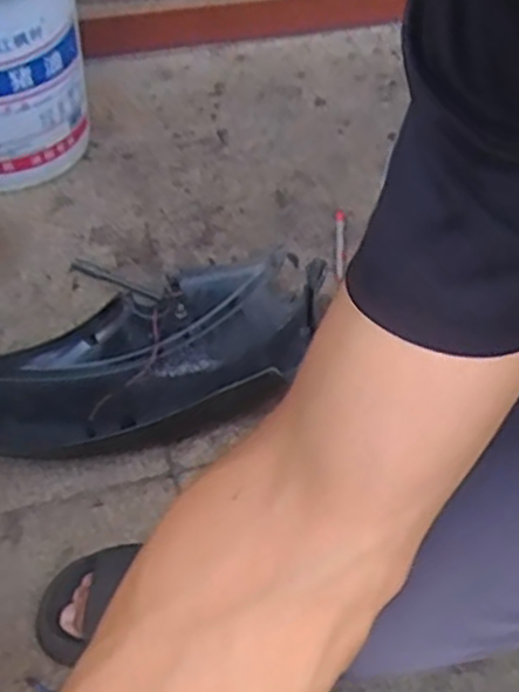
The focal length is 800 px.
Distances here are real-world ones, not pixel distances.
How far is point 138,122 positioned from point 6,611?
744 mm

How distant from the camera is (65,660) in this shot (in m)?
0.722

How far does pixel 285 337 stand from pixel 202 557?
626 millimetres

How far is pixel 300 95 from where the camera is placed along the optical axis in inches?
51.72

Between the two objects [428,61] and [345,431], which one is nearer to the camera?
[428,61]

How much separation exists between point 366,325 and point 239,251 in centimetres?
83.9

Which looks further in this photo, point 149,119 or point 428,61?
point 149,119

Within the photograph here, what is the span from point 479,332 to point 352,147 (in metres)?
1.014

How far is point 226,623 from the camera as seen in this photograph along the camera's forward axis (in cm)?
28.8

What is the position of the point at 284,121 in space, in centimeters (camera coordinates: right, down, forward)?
(4.1, -35.2, 127.7)

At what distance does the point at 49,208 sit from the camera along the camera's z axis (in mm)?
1101

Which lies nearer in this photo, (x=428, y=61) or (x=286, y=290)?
(x=428, y=61)

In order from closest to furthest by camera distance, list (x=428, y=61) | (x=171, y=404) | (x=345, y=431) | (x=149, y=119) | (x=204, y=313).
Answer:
1. (x=428, y=61)
2. (x=345, y=431)
3. (x=171, y=404)
4. (x=204, y=313)
5. (x=149, y=119)

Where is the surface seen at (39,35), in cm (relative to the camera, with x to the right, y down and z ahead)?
(-26.2, -37.0, 99.2)

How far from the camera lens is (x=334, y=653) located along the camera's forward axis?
0.973 ft

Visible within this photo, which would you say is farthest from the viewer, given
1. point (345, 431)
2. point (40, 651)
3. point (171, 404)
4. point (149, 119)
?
point (149, 119)

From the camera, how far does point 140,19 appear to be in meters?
1.281

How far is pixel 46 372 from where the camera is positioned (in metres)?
0.921

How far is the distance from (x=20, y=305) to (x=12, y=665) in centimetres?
43.6

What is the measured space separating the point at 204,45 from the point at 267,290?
54.1 cm

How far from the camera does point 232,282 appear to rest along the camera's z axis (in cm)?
99.3

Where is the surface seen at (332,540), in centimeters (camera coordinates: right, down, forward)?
(2.6, 6.9, 28.1)

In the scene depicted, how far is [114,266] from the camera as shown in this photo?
1055mm
